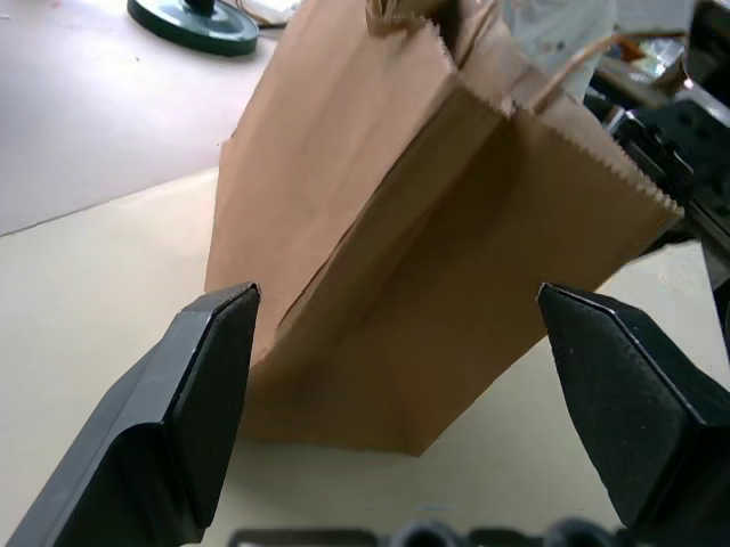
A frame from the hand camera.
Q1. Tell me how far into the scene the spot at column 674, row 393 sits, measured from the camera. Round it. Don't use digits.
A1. six centimetres

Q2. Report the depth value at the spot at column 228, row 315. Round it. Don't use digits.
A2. eight centimetres

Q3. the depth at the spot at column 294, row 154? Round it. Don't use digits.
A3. fifteen centimetres

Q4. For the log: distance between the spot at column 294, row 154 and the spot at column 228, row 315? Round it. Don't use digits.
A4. nine centimetres

